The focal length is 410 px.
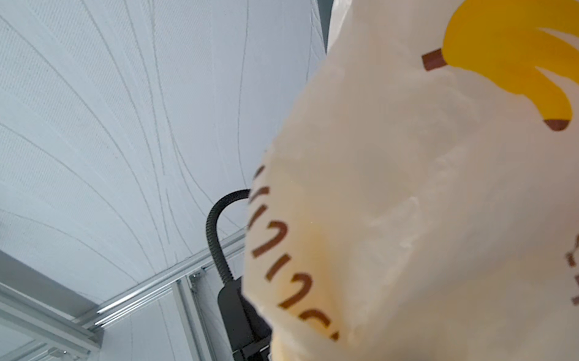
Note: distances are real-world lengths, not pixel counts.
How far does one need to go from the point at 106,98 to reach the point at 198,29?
0.487 feet

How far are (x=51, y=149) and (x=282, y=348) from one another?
632 mm

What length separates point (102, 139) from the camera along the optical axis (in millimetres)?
676

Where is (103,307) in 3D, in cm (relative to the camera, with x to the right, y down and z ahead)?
(-33.3, 22.3, 93.9)

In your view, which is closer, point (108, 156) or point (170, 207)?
point (108, 156)

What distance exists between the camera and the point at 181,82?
2.166 feet

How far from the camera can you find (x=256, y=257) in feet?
0.376

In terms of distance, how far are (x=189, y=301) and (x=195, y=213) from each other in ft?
0.547

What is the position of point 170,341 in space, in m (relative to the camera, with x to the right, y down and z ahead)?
(-0.206, 0.279, 0.890)

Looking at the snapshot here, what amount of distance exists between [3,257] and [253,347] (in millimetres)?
539

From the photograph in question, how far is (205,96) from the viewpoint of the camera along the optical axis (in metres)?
0.694

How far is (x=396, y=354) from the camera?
3.88 inches

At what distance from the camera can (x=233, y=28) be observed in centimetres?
63.0

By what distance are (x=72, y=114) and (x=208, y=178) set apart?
0.248 metres

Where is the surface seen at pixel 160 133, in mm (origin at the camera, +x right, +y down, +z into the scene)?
(-185, -71, 710)

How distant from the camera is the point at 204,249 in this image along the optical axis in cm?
96.3

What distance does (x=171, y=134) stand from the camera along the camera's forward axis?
72.0 cm

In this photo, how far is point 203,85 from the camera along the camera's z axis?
67.9cm

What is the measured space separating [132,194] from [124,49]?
0.846 feet
